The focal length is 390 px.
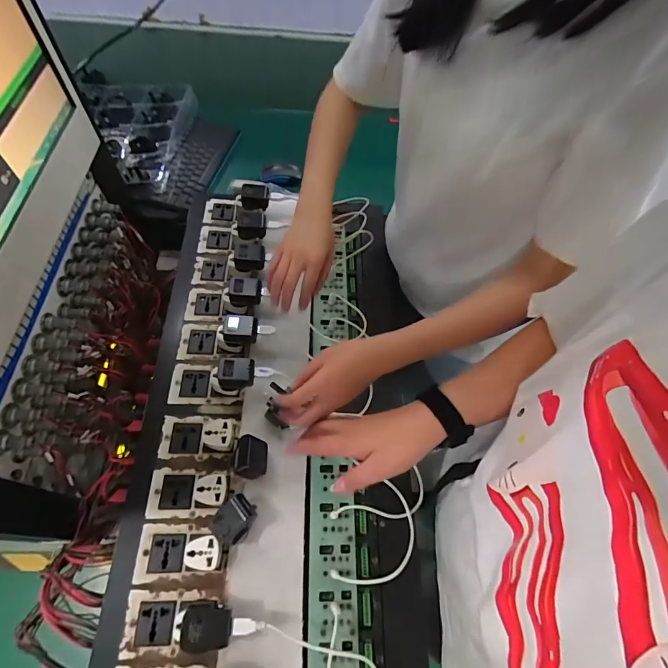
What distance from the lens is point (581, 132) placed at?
1.088 ft

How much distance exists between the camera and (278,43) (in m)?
1.229

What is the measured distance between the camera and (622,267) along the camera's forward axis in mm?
280

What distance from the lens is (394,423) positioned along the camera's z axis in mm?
395

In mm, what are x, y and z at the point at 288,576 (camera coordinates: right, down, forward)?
(-57, 300, 483)

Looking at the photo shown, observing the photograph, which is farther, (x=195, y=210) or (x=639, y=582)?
(x=195, y=210)

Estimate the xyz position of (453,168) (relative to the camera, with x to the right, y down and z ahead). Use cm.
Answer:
(13.2, -18.2, 43.0)

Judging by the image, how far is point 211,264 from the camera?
0.695 meters

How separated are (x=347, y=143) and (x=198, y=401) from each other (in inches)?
18.40

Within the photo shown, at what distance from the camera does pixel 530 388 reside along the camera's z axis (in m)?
0.347

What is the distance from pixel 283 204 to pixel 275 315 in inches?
9.05

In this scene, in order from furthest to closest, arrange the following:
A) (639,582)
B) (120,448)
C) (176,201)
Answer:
1. (176,201)
2. (120,448)
3. (639,582)

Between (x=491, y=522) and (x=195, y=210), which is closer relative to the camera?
(x=491, y=522)

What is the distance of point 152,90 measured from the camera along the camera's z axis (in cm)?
95.9

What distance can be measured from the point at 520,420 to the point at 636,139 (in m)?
0.249

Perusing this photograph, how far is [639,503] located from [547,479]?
0.064 meters

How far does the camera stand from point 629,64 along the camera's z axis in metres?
0.296

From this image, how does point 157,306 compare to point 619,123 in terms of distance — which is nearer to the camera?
point 619,123

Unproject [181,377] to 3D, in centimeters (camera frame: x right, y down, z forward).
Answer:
(-22.9, 6.5, 58.8)

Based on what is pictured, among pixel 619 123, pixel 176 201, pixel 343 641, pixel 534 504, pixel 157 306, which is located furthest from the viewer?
pixel 176 201

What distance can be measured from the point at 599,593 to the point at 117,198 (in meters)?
0.948

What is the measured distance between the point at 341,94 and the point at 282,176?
1.071 ft

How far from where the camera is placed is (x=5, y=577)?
3.912 feet
